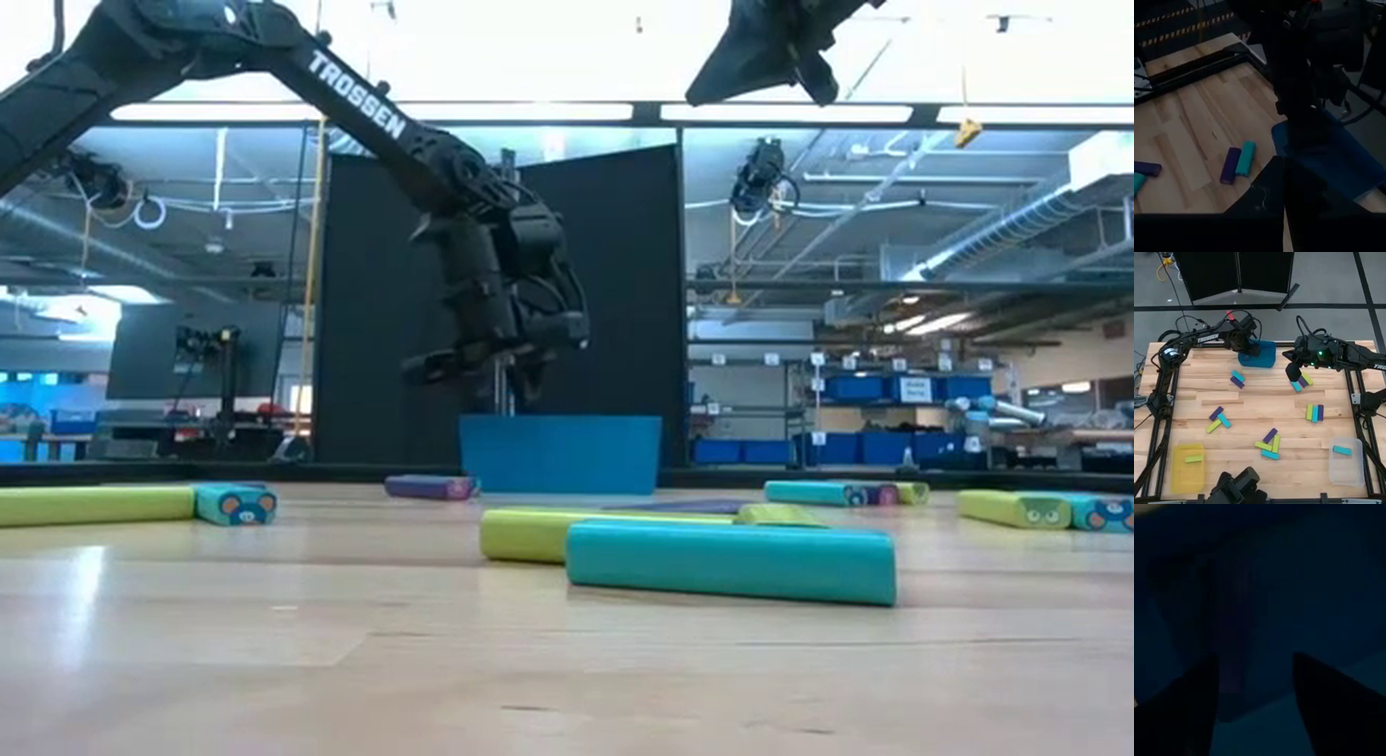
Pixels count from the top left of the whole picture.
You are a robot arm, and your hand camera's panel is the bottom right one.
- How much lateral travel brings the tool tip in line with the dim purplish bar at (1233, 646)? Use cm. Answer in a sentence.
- Taken left-right from the claw, the dim purplish bar at (1233, 646) is located 1.0 cm left.
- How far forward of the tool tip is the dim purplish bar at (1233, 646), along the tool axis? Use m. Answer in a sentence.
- Along where the gripper points, the separation between its tips and the dim purplish bar at (1233, 646) is 0.044 m.
